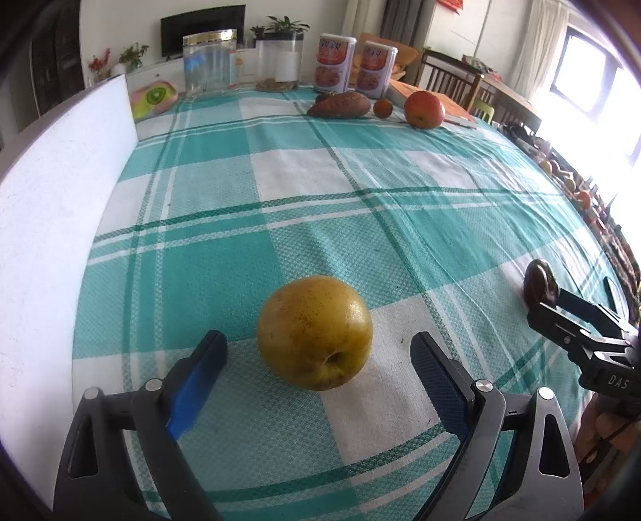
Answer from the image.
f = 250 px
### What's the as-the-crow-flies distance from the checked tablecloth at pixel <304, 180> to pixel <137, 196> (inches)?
5.9 in

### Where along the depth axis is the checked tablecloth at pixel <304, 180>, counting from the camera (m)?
0.198 m

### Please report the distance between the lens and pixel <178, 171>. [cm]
19.2 cm

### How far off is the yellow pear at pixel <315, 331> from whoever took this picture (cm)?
8.2 cm

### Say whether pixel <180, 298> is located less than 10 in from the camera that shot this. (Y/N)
Y

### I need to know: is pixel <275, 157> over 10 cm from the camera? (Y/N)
Y

